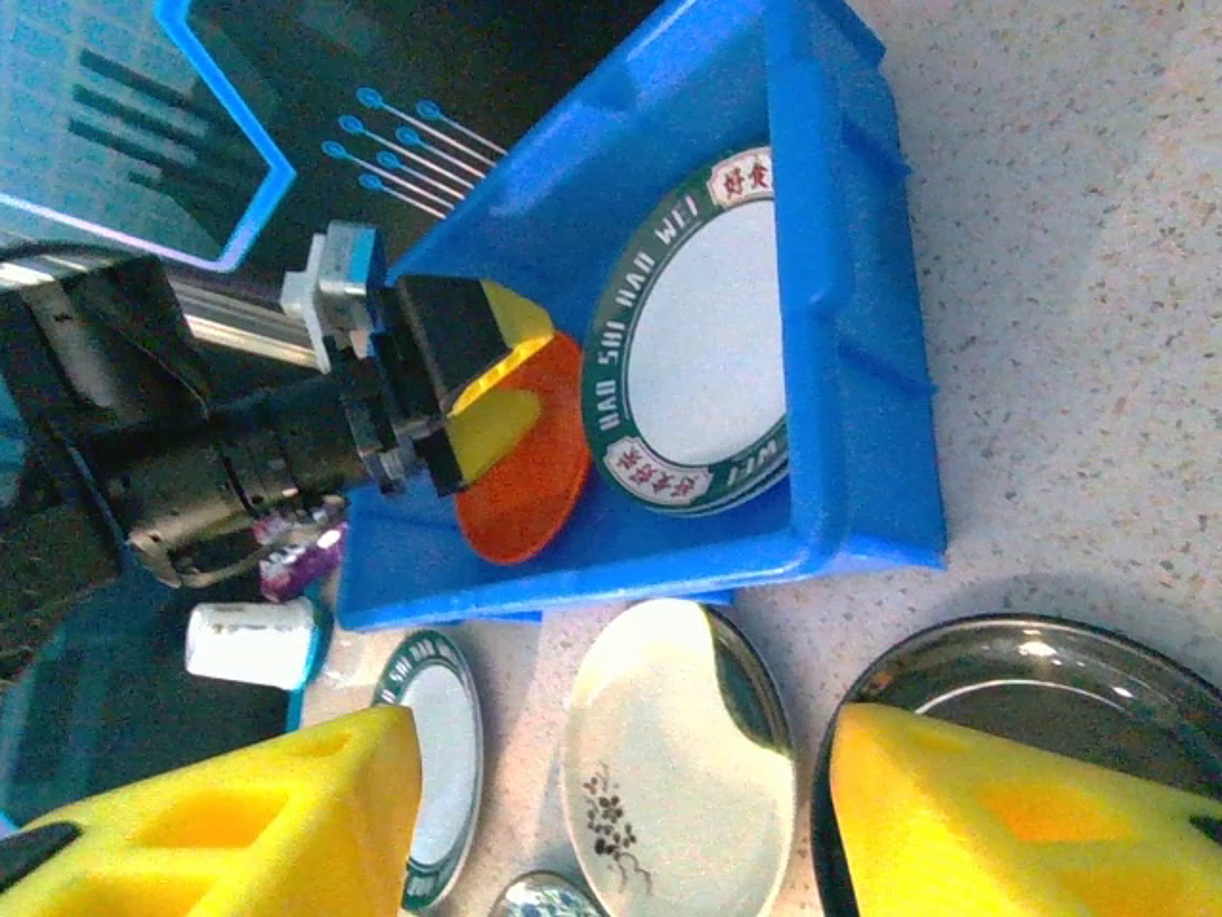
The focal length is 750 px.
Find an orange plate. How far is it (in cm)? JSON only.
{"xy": [520, 505], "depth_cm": 47.5}
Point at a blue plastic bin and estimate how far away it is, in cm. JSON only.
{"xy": [718, 77], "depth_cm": 33.0}
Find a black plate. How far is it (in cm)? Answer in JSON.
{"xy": [1072, 688], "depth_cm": 22.0}
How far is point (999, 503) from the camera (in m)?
0.261
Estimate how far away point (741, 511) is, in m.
0.342
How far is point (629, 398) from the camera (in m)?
0.402
